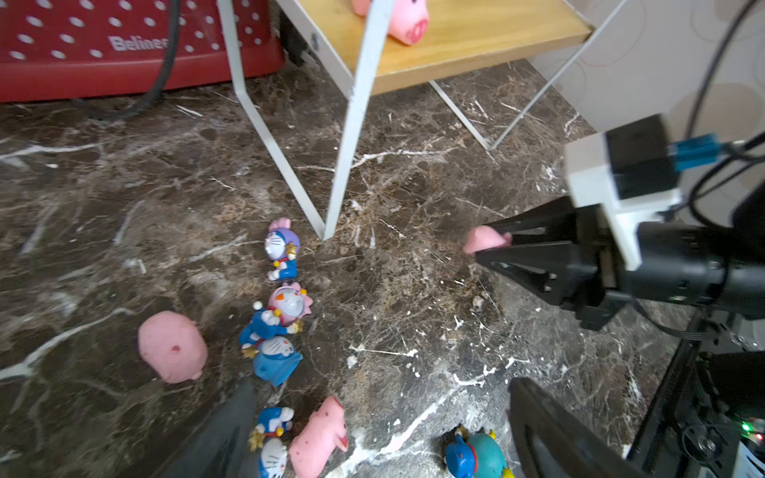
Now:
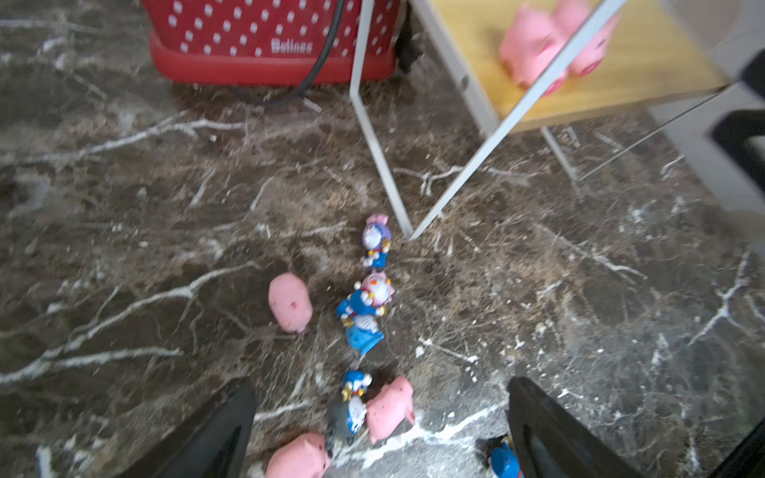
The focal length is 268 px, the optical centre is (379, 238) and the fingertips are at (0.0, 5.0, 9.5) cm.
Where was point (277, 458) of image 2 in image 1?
out of view
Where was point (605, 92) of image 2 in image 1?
[477, 42]
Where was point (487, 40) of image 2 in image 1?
out of view
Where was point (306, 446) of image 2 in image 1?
out of view
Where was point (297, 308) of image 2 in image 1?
[181, 352]
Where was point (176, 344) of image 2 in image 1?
[8, 446]
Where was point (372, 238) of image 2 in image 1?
[274, 247]
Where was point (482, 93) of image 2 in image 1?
[332, 49]
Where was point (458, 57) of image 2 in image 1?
[304, 16]
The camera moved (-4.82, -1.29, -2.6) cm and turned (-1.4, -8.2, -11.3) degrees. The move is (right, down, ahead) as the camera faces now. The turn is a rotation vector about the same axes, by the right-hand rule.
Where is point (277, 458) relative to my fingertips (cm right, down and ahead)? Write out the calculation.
In image 1: out of view, so can't triangulate
Depth by eye: about 19.1 cm
Right of the camera: about -7.3 cm
Down from the camera: about 14.7 cm
Offset = (right, down, depth) - fingertips = (-7.3, 14.7, 19.1) - (0.0, 5.0, 9.5) = (-7.3, 9.7, 9.6) cm
Is that point where the fingertips would close? no
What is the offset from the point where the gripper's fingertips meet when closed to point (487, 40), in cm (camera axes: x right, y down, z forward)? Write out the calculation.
In image 1: out of view, so can't triangulate
Depth by eye: about 18.1 cm
Right of the camera: about 7.3 cm
Down from the camera: about -12.6 cm
Offset = (right, down, depth) - fingertips = (7.3, -12.6, 18.1) - (0.0, 5.0, 9.5) = (7.3, -17.6, 8.6) cm
Is that point where the fingertips would close? no
